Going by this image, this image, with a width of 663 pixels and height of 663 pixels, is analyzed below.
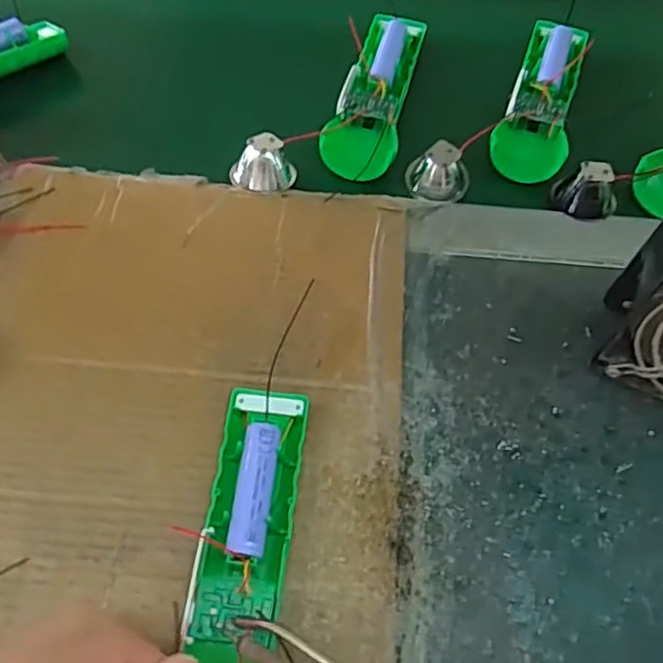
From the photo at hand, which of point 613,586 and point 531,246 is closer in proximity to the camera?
point 613,586

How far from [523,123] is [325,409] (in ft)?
0.812

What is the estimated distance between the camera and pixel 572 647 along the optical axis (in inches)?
12.86

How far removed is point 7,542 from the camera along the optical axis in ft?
1.085

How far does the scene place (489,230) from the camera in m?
0.421

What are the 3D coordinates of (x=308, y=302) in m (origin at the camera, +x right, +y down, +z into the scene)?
(-0.013, -0.017, 0.398)

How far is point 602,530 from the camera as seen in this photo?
0.350 metres

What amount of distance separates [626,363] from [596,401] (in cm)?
2.9

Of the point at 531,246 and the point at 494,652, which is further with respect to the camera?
the point at 531,246

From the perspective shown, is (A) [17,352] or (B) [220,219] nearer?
(A) [17,352]

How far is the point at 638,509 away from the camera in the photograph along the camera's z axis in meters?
0.354

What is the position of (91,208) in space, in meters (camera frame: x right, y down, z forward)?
(-0.149, -0.076, 0.414)

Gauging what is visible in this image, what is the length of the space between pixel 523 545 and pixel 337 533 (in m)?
0.098

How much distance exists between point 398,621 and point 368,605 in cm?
1.6

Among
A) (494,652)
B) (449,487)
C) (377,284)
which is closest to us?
(494,652)

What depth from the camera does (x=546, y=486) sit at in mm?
360

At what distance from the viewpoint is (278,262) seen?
407 mm

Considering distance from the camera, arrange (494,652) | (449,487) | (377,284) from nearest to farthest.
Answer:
(494,652)
(449,487)
(377,284)

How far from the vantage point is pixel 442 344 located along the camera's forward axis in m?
0.393

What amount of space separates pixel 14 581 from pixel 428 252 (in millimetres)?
290

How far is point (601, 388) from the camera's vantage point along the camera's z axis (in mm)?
383

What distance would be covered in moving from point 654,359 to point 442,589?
162 millimetres

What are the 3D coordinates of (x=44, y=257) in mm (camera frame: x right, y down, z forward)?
(-172, -45, 400)
